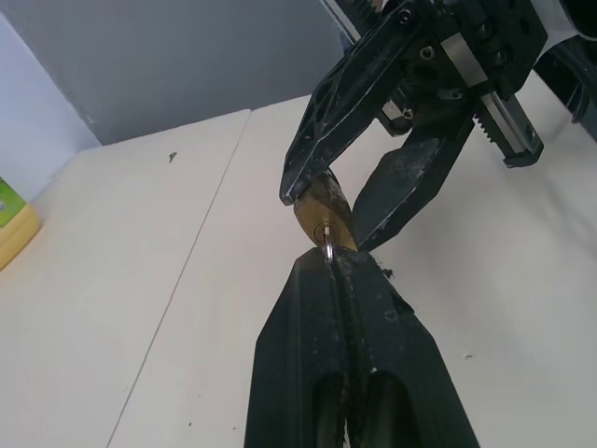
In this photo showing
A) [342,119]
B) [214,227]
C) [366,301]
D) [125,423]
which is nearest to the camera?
[366,301]

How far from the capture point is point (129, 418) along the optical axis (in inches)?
10.17

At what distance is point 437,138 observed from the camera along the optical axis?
125 mm

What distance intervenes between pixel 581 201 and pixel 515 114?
18.5 cm

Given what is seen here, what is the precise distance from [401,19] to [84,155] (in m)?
0.73

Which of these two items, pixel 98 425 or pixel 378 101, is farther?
pixel 98 425

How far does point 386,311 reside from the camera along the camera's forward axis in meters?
0.07

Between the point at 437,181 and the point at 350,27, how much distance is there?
7.1 cm

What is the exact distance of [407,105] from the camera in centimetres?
13.1

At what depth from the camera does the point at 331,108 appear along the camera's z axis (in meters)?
0.11

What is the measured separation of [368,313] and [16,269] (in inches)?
21.60

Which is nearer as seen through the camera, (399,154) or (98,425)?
(399,154)

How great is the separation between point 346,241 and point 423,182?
0.108 feet

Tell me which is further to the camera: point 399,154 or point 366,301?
point 399,154

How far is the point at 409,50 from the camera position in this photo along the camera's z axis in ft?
0.38

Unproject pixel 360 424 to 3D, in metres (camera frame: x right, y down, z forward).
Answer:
(0.010, 0.034, 0.062)

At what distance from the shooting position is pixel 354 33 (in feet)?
0.47

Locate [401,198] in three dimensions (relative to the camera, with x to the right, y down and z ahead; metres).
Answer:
(0.031, -0.008, 0.112)

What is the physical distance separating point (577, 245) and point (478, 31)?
19.7 cm

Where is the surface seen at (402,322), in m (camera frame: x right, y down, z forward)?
(0.018, 0.017, 0.065)

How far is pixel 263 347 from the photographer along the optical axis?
0.07m

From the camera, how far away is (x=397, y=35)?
0.11 metres

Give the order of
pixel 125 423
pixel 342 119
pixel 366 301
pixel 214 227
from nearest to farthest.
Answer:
pixel 366 301 → pixel 342 119 → pixel 125 423 → pixel 214 227
